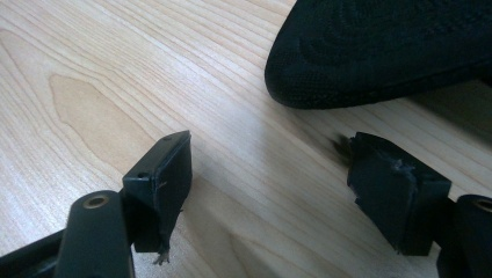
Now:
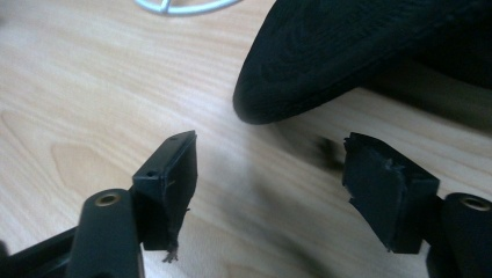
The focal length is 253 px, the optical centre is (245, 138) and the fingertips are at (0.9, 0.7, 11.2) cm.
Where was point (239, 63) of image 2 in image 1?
[272, 28]
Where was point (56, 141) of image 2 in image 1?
[56, 71]
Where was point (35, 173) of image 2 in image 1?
[27, 100]
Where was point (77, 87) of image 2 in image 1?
[88, 18]
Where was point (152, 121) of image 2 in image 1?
[167, 70]
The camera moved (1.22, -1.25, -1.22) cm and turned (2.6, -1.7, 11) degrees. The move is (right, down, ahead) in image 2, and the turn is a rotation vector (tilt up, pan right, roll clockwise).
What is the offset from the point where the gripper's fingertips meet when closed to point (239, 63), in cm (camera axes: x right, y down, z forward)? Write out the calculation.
In image 1: (272, 28)
Lens distortion: small
Without the rotation = (272, 28) rotated by (-2.6, 1.7, -11) degrees = (259, 37)
Parallax in y = 37 - 63 = -26 px
Pixels from centre = 37 - 138 = -101 px
Depth = (focal length * move down - pixels from centre * move ahead) / parallax = (253 * (-1.25) - (-101) * (-1.22)) / (-26) = (-316.25 - 123.22) / (-26) = -439.47 / (-26) = 16.9 cm
Right of the camera = (x - centre x) * depth / focal length = (239 - 245) * 16.9 / 253 = -0.4 cm
Down from the camera = (y - centre y) * depth / focal length = (63 - 138) * 16.9 / 253 = -5.0 cm
Offset = (right, down, depth) - fingertips = (-0.4, -5.0, 16.9) - (0.9, 0.7, 11.2) = (-1.3, -5.7, 5.7) cm
Is that point where the fingertips would close? no
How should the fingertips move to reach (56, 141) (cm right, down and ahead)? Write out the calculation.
In image 1: (56, 71)
Lens distortion: small
Without the rotation = (56, 71) rotated by (-2.6, 1.7, -11) degrees = (61, 120)
Parallax in y = 120 - 141 = -21 px
Pixels from centre = 120 - 138 = -18 px
Depth = (focal length * move down - pixels from centre * move ahead) / parallax = (253 * (-1.25) - (-18) * (-1.22)) / (-21) = (-316.25 - 21.96) / (-21) = -338.21 / (-21) = 16.1 cm
Right of the camera ≈ -12.2 cm
Down from the camera ≈ 0.2 cm
Offset = (right, down, depth) - fingertips = (-12.2, 0.2, 16.1) - (0.9, 0.7, 11.2) = (-13.1, -0.5, 4.9) cm
Is that point where the fingertips would close? no
